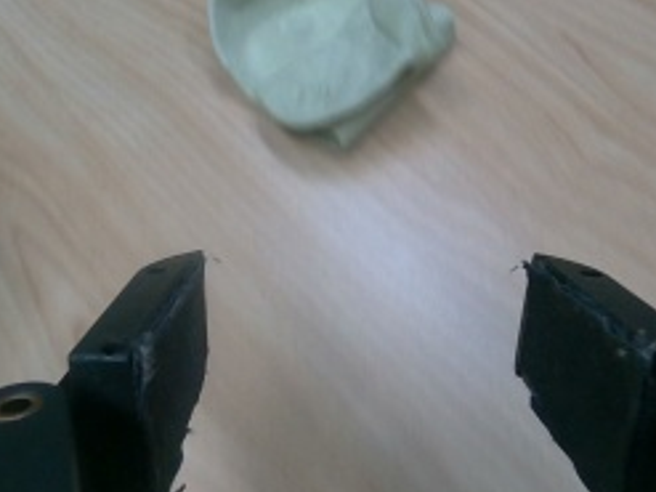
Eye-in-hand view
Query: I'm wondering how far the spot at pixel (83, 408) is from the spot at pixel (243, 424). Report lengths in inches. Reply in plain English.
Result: As the crow flies, the spot at pixel (243, 424) to the spot at pixel (83, 408) is 4.3 in.
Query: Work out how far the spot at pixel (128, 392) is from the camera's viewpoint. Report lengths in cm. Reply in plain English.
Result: From where the picture was taken, the spot at pixel (128, 392) is about 6.8 cm away.
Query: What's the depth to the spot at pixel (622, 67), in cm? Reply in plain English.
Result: The camera is separated from the spot at pixel (622, 67) by 24.3 cm.
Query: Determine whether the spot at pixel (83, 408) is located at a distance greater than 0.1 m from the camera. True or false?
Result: false
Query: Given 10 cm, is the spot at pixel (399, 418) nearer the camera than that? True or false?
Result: false
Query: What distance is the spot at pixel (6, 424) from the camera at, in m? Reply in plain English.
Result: The distance from the camera to the spot at pixel (6, 424) is 0.062 m.
